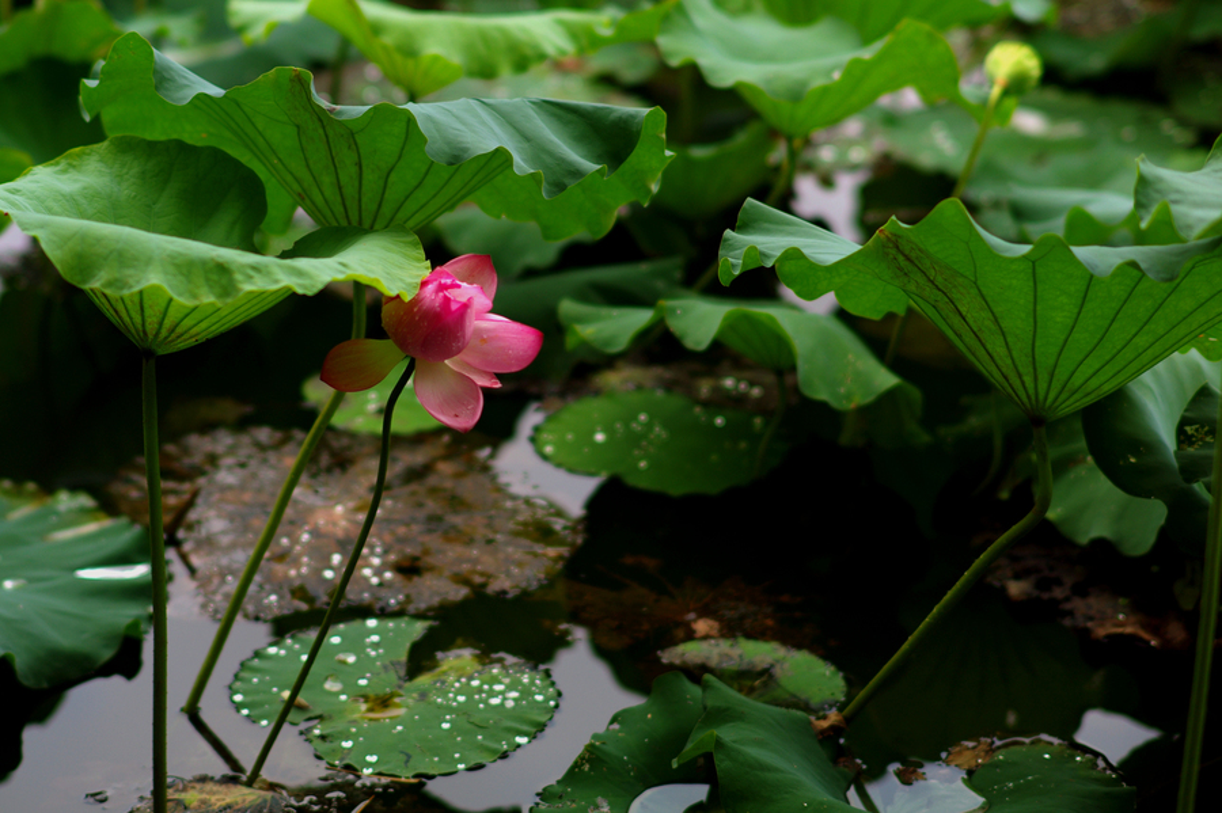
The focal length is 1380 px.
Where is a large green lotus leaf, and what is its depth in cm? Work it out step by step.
Pixel: (395, 148)
Opposite edges: (82, 99), (652, 181)
Size in pixels = sqrt((652 - 82)^2 + (181 - 99)^2) = 576 px
Real size ≈ 48.4 cm
Distance = focal length * real size / size in pixels = 1380 * 48.4 / 576 = 116.0 cm
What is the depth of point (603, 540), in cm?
159.1
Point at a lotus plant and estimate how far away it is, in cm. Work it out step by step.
Pixel: (441, 388)
Opposite edges: (246, 779), (482, 258)
Size in pixels = sqrt((482 - 246)^2 + (779 - 258)^2) = 572 px
Real size ≈ 43.9 cm
Distance = focal length * real size / size in pixels = 1380 * 43.9 / 572 = 105.9 cm
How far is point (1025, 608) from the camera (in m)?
1.50
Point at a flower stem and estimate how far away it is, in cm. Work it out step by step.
Pixel: (344, 578)
Opposite edges: (254, 782), (413, 358)
Size in pixels = sqrt((413 - 254)^2 + (782 - 358)^2) = 453 px
Real size ≈ 35.9 cm
Distance = focal length * real size / size in pixels = 1380 * 35.9 / 453 = 109.4 cm
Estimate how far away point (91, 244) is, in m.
0.93
